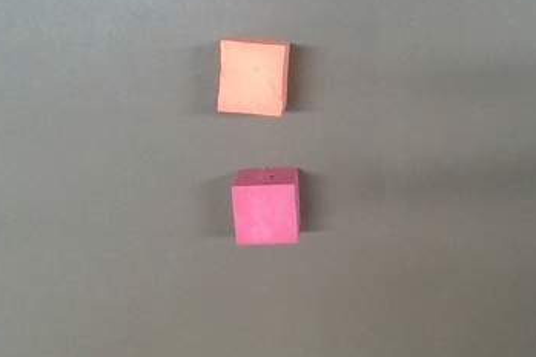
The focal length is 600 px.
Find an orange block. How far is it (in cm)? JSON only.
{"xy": [254, 83], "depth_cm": 53.3}
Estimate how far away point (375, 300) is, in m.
0.65
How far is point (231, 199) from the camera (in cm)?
62.4
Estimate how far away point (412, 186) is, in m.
0.61
